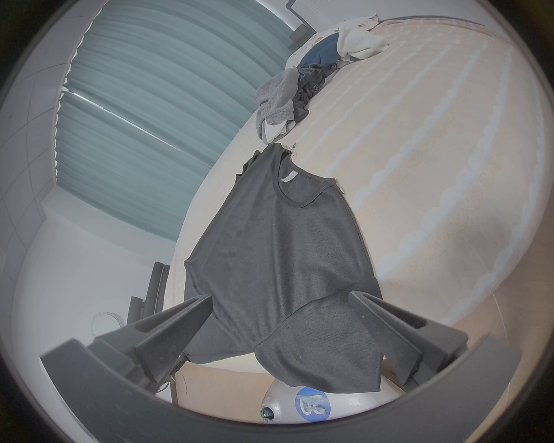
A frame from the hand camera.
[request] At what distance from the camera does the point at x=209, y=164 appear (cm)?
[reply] 160.7 cm
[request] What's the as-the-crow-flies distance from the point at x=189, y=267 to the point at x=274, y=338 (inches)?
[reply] 20.3 in
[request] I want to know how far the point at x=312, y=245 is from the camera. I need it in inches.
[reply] 7.3 in
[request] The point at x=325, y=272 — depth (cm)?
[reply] 15.8 cm
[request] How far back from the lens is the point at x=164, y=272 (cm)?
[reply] 189.3 cm
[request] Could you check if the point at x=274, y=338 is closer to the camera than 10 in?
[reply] yes
